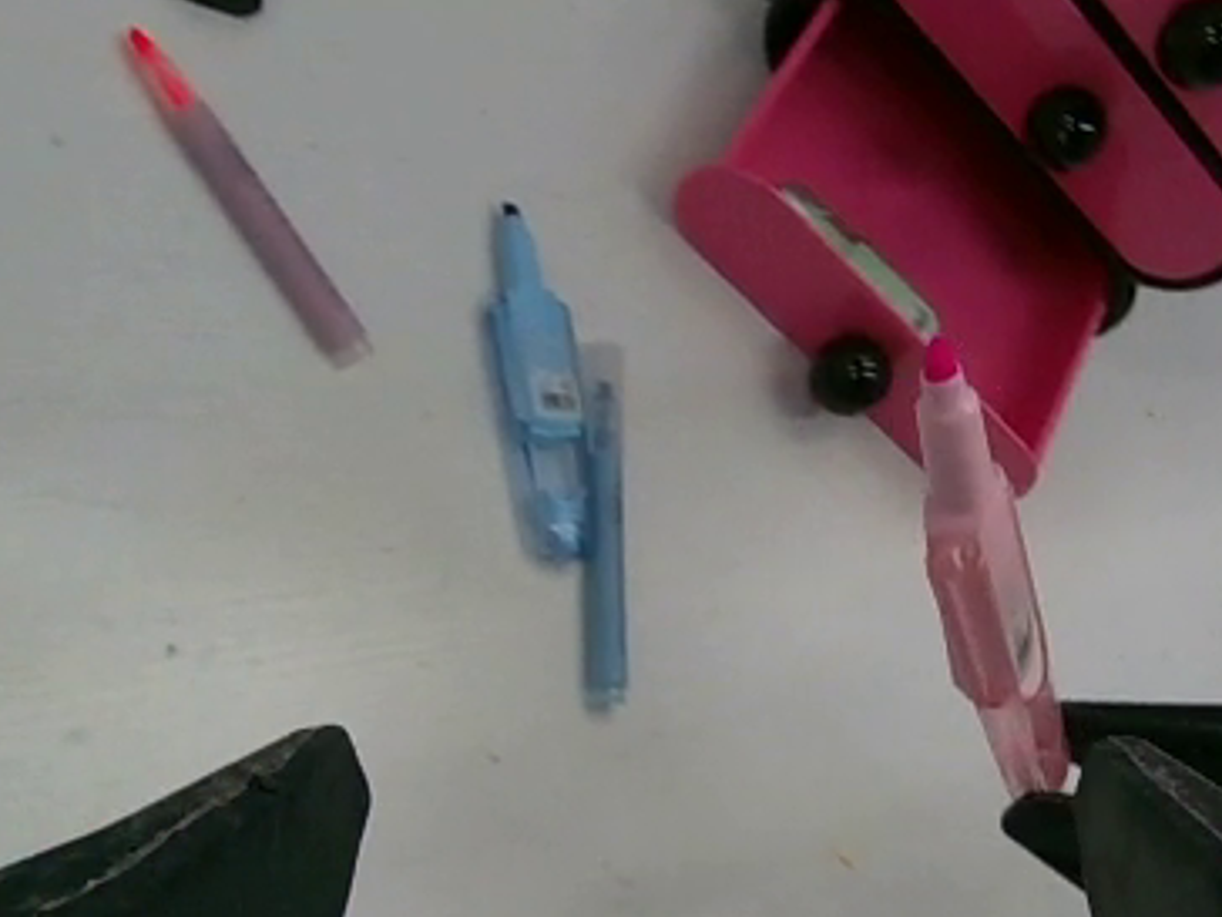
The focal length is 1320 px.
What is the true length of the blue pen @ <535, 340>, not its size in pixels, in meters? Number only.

0.116

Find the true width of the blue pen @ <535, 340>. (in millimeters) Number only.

25

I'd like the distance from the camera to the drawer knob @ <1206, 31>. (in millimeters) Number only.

423

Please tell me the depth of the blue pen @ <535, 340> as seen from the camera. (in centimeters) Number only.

41.1

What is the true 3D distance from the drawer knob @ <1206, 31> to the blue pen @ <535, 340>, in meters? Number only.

0.238

